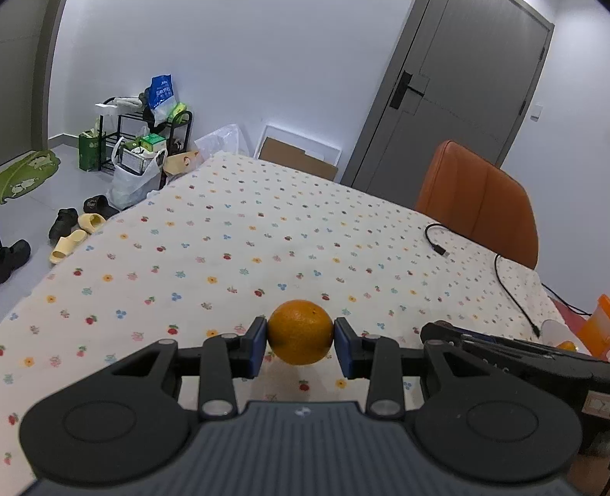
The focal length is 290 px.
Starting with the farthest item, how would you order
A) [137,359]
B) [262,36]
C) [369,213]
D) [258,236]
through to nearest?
[262,36]
[369,213]
[258,236]
[137,359]

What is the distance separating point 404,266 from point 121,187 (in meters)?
1.541

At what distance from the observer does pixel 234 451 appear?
44mm

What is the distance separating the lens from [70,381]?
0.105 m

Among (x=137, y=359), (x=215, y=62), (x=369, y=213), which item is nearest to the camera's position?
(x=137, y=359)

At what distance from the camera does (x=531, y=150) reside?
3.811 ft

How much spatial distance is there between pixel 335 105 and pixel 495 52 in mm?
1069

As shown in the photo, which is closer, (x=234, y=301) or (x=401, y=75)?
(x=234, y=301)

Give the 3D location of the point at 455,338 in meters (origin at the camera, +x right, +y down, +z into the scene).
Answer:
(0.102, 0.061, 0.168)

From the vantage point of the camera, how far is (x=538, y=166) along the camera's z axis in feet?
3.600

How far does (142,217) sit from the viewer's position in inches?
9.36

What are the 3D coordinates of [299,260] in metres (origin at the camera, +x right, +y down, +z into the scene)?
(-0.005, 0.012, 0.267)

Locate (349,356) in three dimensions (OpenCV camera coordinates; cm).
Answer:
(1.7, 4.1, 10.4)

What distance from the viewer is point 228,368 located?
0.079 m

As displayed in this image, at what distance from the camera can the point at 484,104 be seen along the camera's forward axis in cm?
128.6

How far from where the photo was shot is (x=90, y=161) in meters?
1.496

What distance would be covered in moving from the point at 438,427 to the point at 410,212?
465mm

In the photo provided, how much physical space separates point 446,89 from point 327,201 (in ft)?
4.724

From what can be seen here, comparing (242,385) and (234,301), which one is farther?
(234,301)

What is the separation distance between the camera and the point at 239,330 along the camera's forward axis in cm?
18.3

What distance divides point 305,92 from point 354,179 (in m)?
0.583

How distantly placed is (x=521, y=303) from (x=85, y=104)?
2618 millimetres
